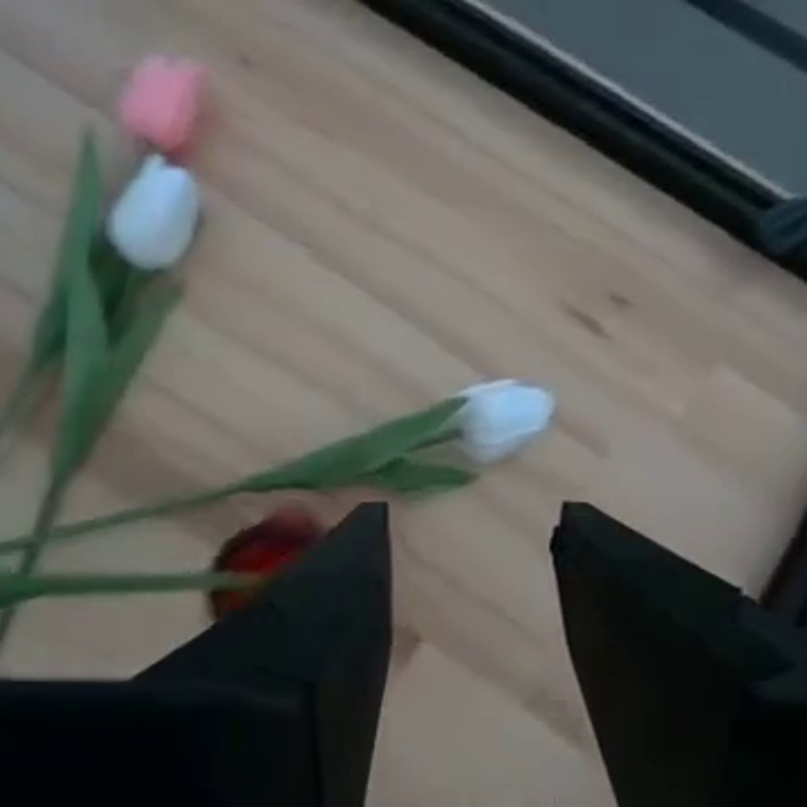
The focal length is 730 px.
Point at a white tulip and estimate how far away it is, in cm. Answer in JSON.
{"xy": [153, 216], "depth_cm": 31.0}
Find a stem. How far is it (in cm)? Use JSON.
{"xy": [25, 393], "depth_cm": 31.9}
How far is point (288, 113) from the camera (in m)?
0.36
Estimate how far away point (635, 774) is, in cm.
7.9
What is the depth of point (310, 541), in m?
0.31
